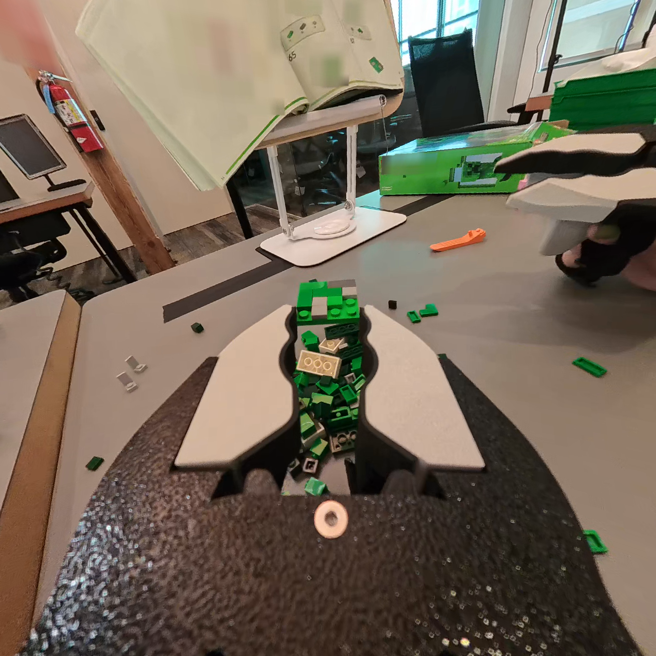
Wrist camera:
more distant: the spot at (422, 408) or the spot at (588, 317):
The spot at (588, 317).
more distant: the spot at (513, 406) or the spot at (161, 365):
The spot at (161, 365).
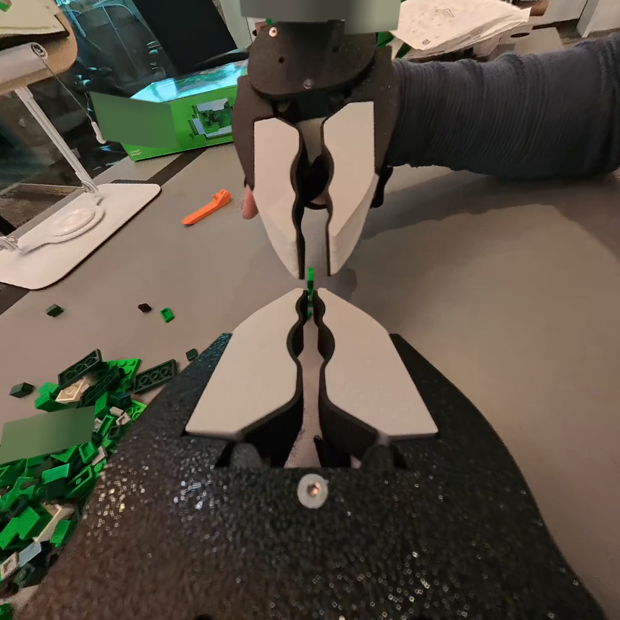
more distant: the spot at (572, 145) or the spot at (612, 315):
The spot at (572, 145).
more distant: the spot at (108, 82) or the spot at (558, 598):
The spot at (108, 82).
